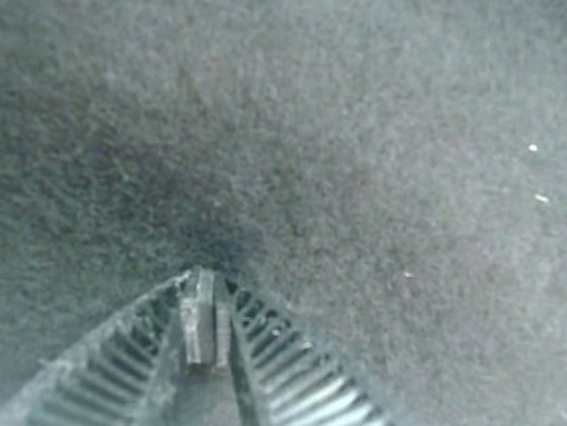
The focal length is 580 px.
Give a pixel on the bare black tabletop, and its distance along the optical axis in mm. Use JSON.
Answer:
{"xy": [254, 83], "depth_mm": 146}

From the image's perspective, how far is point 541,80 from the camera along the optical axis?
6.43 inches

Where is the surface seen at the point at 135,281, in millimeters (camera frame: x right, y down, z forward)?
(-37, 17, 144)

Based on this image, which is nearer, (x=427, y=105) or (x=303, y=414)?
(x=303, y=414)

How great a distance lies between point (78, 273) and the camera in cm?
13.9

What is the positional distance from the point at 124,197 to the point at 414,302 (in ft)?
0.283

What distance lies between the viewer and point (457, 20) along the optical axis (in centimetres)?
15.5

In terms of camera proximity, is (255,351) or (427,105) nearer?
(255,351)

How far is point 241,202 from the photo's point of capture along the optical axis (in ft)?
0.501

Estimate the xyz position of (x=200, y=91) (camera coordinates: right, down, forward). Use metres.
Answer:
(-0.021, -0.030, 0.142)

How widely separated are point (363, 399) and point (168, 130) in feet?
0.263

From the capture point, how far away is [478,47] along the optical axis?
0.158 m

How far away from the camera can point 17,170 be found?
5.20 inches

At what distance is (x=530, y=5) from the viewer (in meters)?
0.155

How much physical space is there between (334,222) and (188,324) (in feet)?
0.190

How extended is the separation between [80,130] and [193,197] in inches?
1.24

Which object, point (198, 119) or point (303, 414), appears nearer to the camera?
point (303, 414)

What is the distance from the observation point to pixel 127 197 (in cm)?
14.2
